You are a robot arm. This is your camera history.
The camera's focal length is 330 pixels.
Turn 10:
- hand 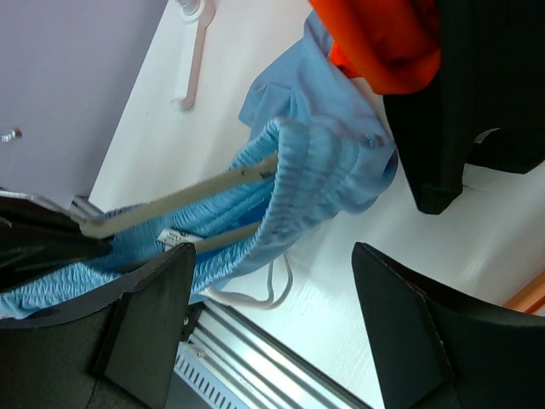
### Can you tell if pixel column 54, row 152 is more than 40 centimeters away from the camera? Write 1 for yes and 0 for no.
1

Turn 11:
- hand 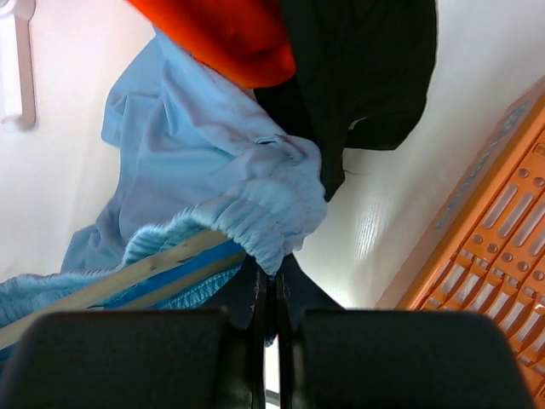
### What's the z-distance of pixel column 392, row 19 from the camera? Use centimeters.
16.1

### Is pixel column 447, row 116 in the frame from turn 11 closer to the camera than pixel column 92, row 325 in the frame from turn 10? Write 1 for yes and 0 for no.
0

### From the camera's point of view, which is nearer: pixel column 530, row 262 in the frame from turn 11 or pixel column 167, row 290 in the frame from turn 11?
pixel column 167, row 290 in the frame from turn 11

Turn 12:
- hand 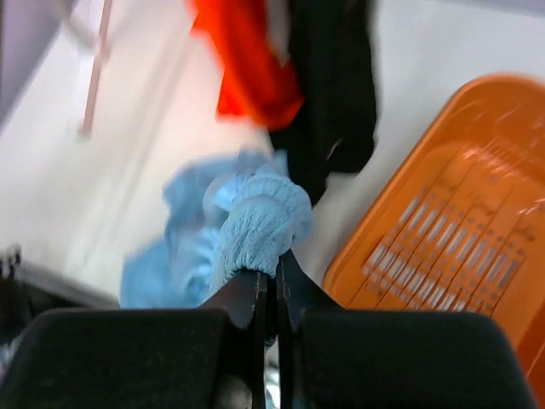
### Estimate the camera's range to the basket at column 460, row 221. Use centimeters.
49.6

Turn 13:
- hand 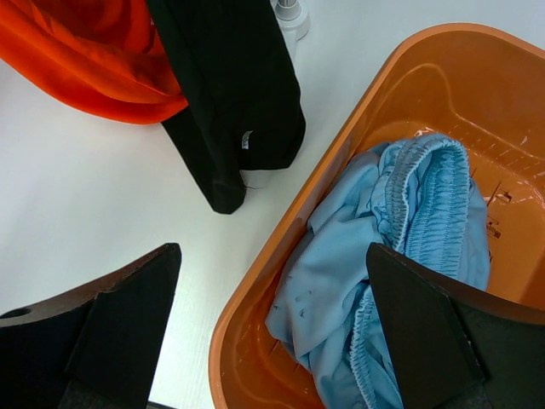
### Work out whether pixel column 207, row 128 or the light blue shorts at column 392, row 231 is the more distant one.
light blue shorts at column 392, row 231

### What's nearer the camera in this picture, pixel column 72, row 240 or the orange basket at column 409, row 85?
orange basket at column 409, row 85

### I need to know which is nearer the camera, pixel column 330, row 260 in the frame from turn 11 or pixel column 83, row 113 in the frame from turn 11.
pixel column 330, row 260 in the frame from turn 11

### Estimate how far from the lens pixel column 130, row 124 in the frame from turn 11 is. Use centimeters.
41.9

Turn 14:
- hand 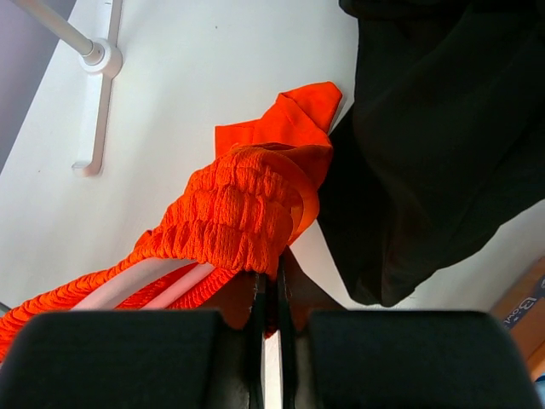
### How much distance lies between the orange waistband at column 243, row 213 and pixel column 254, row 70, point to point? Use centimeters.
40.2

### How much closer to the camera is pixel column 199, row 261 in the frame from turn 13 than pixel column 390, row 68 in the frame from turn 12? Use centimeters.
18.4

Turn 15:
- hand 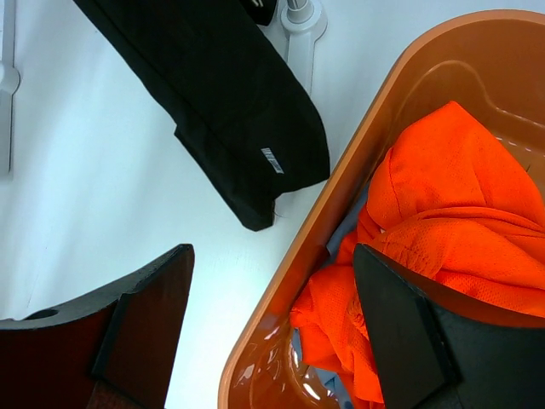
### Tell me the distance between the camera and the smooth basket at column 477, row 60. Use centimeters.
26.9

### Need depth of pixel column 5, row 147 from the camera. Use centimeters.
53.6

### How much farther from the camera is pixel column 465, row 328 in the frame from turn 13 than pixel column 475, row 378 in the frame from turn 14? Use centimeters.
4.4

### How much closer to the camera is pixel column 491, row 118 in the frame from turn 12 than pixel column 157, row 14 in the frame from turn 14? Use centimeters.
7.3

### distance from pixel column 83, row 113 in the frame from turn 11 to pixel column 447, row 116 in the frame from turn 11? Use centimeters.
45.9

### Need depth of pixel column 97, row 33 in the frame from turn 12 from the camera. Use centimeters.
65.6

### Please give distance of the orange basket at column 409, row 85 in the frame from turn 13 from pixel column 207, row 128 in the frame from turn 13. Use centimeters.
21.4

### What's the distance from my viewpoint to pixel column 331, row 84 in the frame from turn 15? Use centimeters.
43.3

